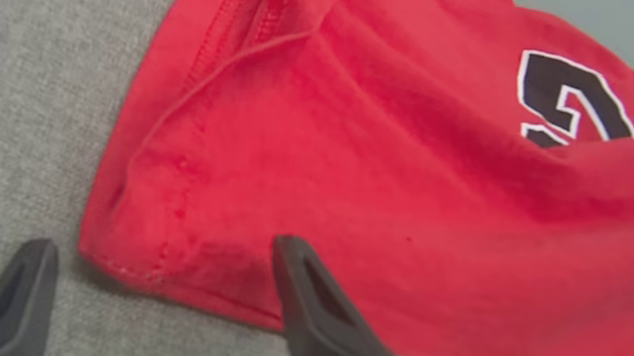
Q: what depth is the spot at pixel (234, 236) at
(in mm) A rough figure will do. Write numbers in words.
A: One hundred nine millimetres
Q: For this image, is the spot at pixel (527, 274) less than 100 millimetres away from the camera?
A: Nope
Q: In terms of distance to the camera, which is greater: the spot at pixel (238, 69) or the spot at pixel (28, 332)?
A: The spot at pixel (238, 69)
